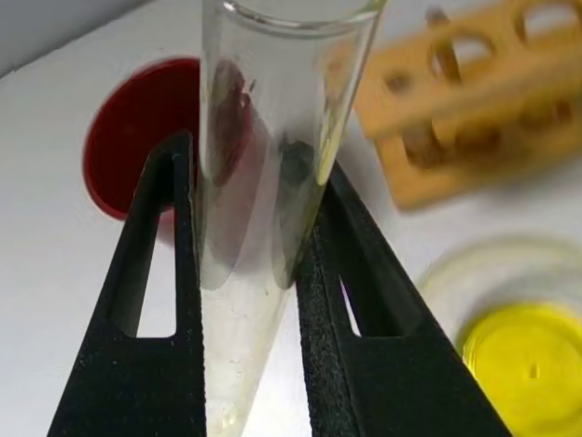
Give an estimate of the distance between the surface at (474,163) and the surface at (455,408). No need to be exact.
Roughly 23cm in a straight line.

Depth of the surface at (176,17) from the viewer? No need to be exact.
The surface at (176,17) sits about 41cm away.

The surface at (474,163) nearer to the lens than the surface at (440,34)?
no

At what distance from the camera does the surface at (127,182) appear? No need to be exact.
Roughly 29cm.

